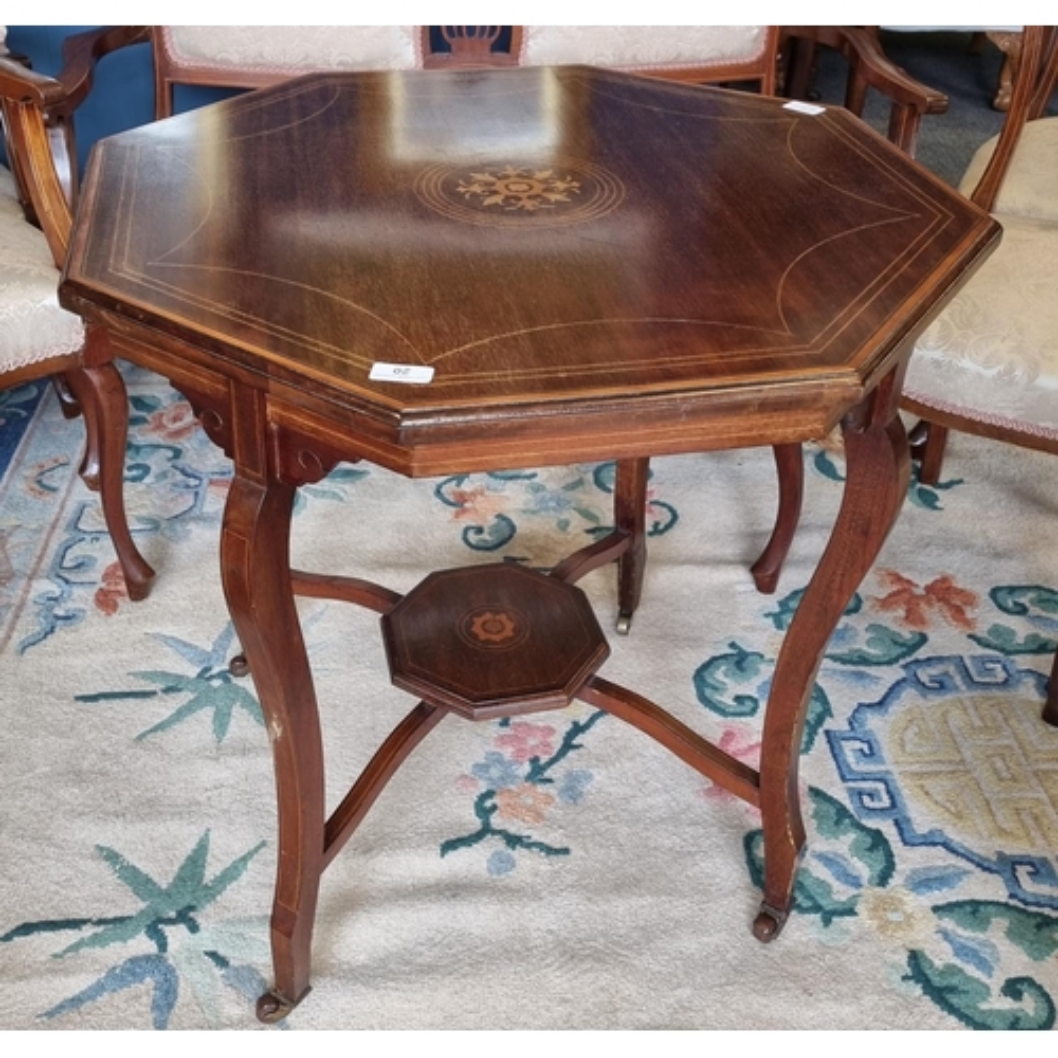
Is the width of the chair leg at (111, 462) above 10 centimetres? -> No
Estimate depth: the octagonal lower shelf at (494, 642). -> Approximately 206.4 centimetres
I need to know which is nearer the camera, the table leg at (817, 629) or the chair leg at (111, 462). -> The table leg
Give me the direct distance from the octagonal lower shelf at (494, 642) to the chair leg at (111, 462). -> Approximately 53.1 centimetres
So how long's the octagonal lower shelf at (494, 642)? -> Approximately 22.8 centimetres
